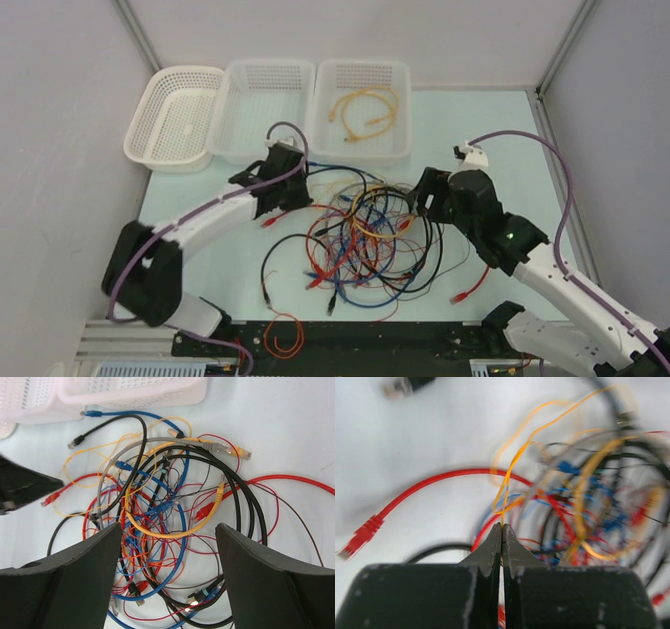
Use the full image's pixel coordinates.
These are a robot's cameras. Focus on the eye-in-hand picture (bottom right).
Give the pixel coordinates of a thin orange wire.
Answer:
(508, 472)

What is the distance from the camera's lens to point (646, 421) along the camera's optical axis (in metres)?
0.274

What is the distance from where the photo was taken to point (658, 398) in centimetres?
27.0

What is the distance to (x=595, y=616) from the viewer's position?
0.030 m

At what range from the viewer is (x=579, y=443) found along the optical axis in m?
0.245

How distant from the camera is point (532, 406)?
216 millimetres

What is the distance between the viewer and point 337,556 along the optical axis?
191 mm

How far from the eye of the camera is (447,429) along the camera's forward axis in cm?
19.4

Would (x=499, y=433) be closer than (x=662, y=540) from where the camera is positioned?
Yes

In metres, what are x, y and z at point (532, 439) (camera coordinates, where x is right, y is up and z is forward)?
(0.031, 0.072, 0.226)

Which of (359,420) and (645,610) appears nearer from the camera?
(645,610)

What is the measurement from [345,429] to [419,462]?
0.201 feet

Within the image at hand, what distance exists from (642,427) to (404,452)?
0.978 ft

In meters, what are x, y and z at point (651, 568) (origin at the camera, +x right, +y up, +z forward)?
(0.267, -0.116, 0.366)

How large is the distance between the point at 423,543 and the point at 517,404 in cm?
17.5

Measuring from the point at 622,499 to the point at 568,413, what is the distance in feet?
0.494

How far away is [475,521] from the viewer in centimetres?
22.8

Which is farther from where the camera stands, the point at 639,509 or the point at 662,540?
the point at 662,540
